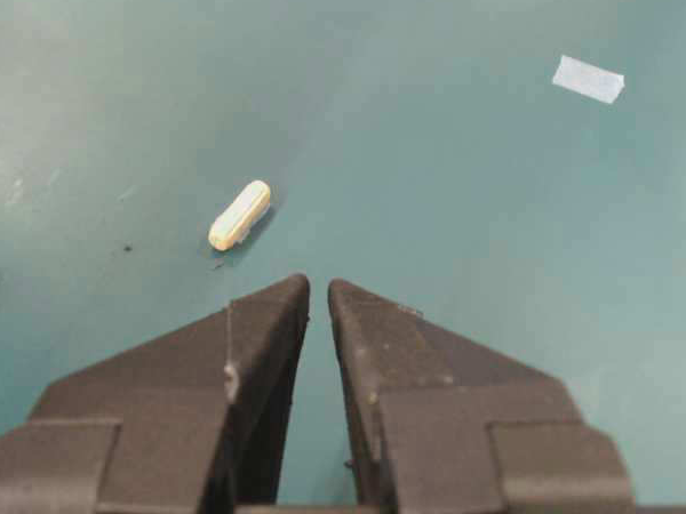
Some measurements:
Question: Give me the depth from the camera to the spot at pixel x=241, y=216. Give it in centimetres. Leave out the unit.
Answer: 22

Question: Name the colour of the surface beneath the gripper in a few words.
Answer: Dull teal green

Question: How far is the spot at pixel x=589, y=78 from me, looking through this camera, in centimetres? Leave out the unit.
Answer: 30

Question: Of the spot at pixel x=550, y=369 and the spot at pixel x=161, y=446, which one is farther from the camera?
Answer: spot at pixel x=550, y=369

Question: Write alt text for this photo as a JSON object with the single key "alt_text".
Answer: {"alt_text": "Two dark gripper fingers above a surface with a small elongated object and a short strip in the upper right."}

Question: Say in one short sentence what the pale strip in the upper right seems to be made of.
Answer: It seems to be a piece of tape.

